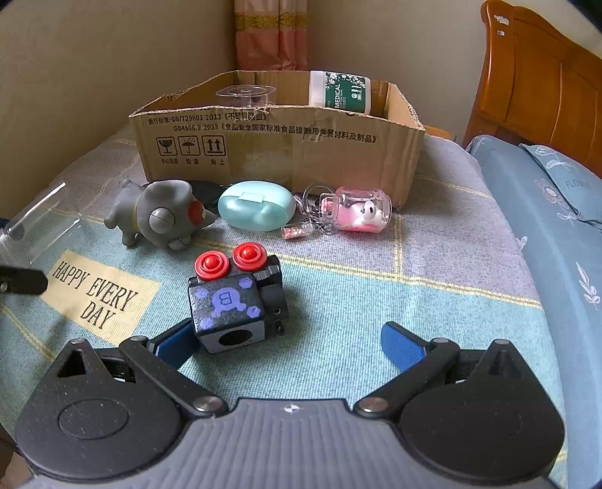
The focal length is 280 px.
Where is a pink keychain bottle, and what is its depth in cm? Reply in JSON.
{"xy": [352, 209], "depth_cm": 19.4}
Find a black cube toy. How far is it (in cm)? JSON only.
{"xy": [237, 299], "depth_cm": 13.2}
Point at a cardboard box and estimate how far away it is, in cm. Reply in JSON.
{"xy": [289, 143], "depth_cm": 19.9}
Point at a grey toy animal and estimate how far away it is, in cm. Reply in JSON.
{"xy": [164, 211], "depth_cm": 16.1}
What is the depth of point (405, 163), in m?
0.189
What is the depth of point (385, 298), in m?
0.169
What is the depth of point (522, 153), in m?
0.703
